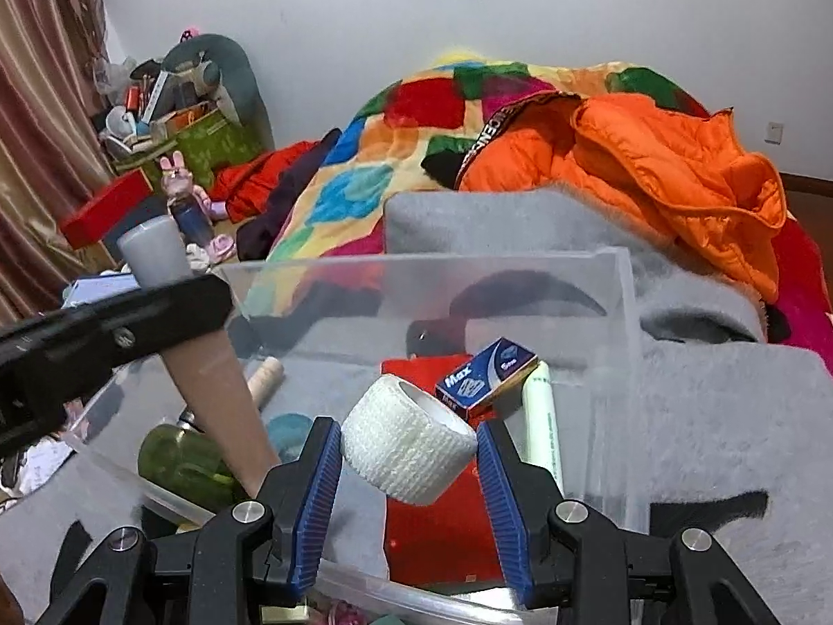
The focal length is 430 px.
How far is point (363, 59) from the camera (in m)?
1.474
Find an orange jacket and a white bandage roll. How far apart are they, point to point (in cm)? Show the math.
Orange jacket: at (676, 173), depth ≈ 32.2 cm
White bandage roll: at (403, 439), depth ≈ 11.0 cm
Offset across the image ≈ 30.5 cm
Depth offset = 32.2 − 11.0 = 21.2 cm
Distance = √(offset across the image² + depth offset²) = √(30.5² + 21.2²) = 37.1 cm
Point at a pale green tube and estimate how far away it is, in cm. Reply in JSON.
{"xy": [537, 395], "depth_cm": 19.9}
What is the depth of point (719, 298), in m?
0.285
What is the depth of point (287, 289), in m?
0.262
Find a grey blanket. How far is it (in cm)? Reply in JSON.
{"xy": [737, 414], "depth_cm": 16.6}
